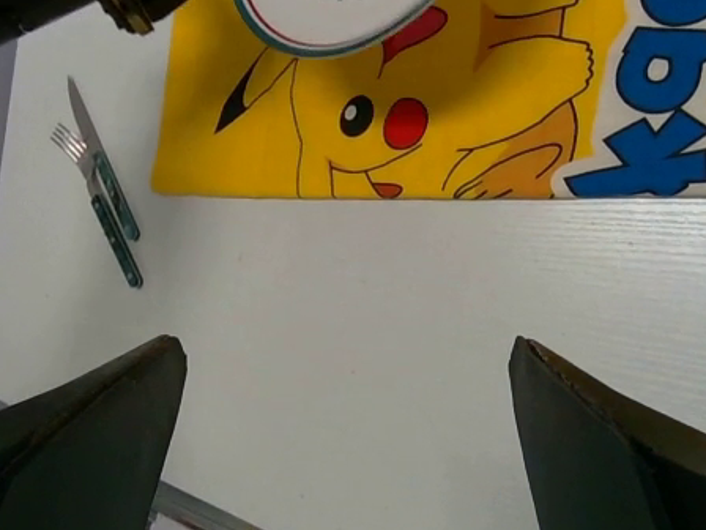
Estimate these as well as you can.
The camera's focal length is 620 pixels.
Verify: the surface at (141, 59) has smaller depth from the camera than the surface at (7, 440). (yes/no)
No.
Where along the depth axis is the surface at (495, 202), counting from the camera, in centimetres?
37.5 centimeters.
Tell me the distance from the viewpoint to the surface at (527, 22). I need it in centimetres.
37.2 centimeters.
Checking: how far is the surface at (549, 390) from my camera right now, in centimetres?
11.8 centimeters.
